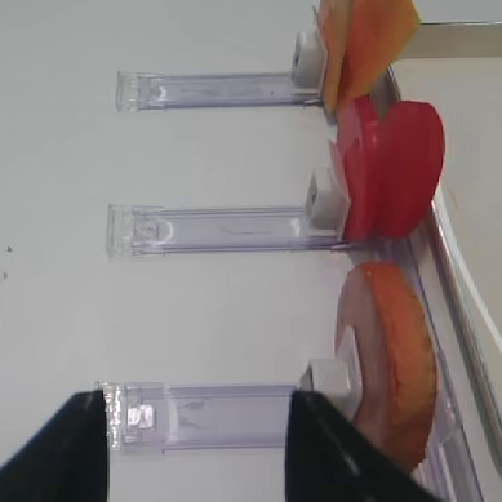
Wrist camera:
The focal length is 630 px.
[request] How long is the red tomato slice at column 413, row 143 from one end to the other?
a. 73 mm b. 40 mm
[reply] a
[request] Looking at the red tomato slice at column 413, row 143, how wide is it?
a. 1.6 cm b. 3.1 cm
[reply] b
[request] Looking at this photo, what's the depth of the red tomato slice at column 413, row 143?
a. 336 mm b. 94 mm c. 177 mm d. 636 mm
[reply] a
